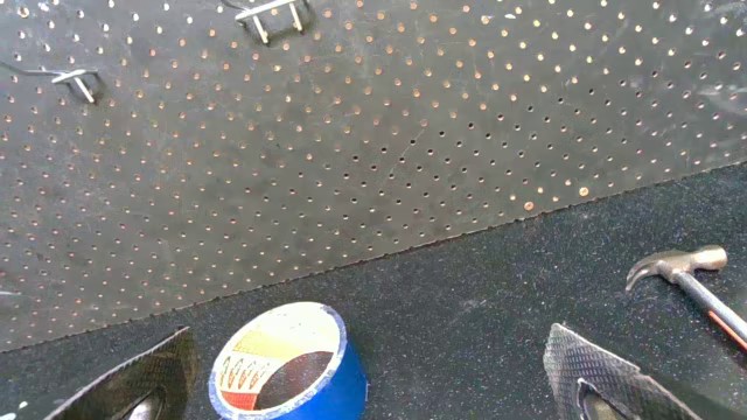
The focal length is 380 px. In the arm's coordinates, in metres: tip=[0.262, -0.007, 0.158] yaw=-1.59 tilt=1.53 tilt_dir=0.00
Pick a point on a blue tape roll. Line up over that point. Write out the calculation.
Blue tape roll: pixel (286, 376)
Where the gripper would land: below the image
Error right in the image ≈ -0.112 m
Error up in the image ≈ 0.113 m
Image right, in the arm's axes = (cos(yaw), sin(yaw)) = (cos(-1.59), sin(-1.59)) = (-0.019, -1.000)
Image up, in the arm's axes = (-sin(yaw), cos(yaw)) = (1.000, -0.019)
Move = error right × image right + error up × image up = -0.112 × (-0.019, -1.000) + 0.113 × (1.000, -0.019) = (0.115, 0.110) m
New position = tip + move = (0.262, -0.007) + (0.115, 0.110) = (0.377, 0.103) m
Distance to move = √(0.115² + 0.110²) = 0.159 m
Already lined up (within 0.02 m)? 0.159 ≥ 0.02, so no
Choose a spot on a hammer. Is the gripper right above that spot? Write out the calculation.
Hammer: pixel (688, 265)
Where the gripper would land: below the image
Error right in the image ≈ 0.176 m
Error up in the image ≈ 0.133 m
Image right, in the arm's axes = (cos(yaw), sin(yaw)) = (cos(-1.59), sin(-1.59)) = (-0.019, -1.000)
Image up, in the arm's axes = (-sin(yaw), cos(yaw)) = (1.000, -0.019)
Move = error right × image right + error up × image up = 0.176 × (-0.019, -1.000) + 0.133 × (1.000, -0.019) = (0.130, -0.179) m
New position = tip + move = (0.262, -0.007) + (0.130, -0.179) = (0.392, -0.186) m
Distance to move = √(0.130² + (-0.179)²) = 0.221 m
Lined up (within 0.02 m)? 0.221 ≥ 0.02, so no
